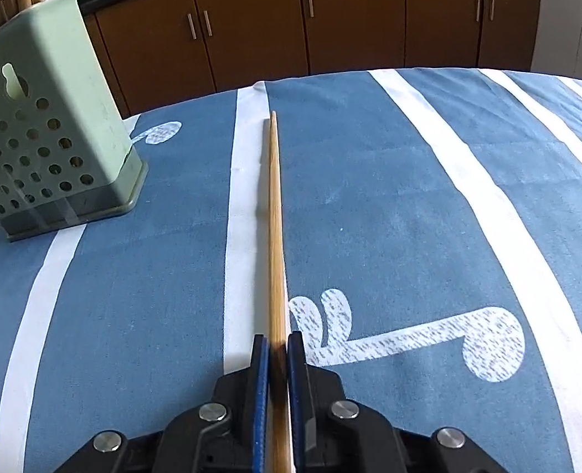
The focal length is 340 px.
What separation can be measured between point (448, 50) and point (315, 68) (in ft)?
1.99

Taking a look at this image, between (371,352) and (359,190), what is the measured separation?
9.5 centimetres

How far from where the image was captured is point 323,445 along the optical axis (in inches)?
2.72

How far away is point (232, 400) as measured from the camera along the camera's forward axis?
85mm

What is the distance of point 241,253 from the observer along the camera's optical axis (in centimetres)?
16.7

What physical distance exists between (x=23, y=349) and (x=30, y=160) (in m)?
0.11

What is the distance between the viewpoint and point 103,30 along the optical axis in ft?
3.19

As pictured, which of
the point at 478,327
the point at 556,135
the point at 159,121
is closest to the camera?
the point at 478,327

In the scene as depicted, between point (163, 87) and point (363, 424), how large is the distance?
1410 millimetres

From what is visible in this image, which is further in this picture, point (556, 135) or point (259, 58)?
point (259, 58)

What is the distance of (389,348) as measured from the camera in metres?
0.12

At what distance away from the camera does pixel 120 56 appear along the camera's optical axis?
1069 mm

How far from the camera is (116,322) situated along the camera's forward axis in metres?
0.15

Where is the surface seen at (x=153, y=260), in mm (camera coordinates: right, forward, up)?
(-73, 171, -12)

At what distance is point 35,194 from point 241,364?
0.18 m

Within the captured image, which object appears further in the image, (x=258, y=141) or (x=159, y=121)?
(x=159, y=121)

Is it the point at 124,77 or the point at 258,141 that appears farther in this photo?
the point at 124,77

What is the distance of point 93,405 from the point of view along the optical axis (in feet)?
0.38

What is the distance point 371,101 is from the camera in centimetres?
26.3

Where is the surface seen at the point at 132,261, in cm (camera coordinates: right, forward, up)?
(-8.6, 17.3, -1.3)

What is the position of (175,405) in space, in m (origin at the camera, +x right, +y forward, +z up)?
(-0.045, 0.117, -0.066)

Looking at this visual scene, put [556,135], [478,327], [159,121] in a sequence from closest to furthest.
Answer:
1. [478,327]
2. [556,135]
3. [159,121]

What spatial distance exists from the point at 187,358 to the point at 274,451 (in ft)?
0.18
